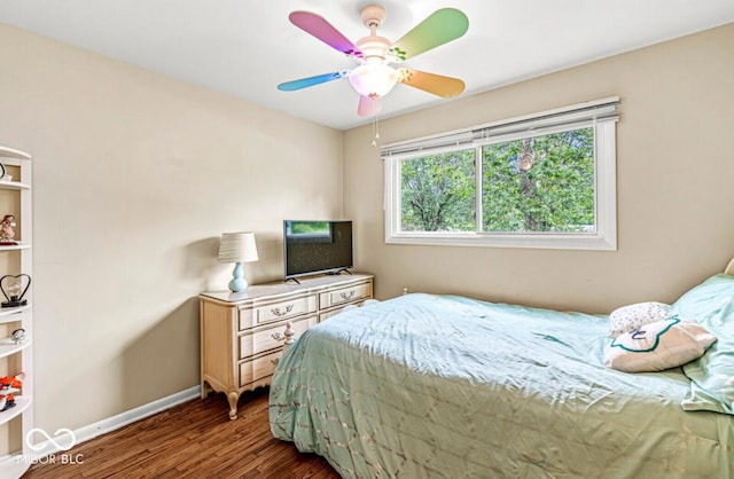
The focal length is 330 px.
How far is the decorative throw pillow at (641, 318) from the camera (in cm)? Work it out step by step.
Opposite edges: (608, 324), (669, 306)
True size: about 32.1 cm
Apparent size = sqrt((669 - 608)^2 + (324 - 306)^2) = 64 px
Depth = focal length * true size / apparent size = 330 * 32.1 / 64 = 165.5 cm
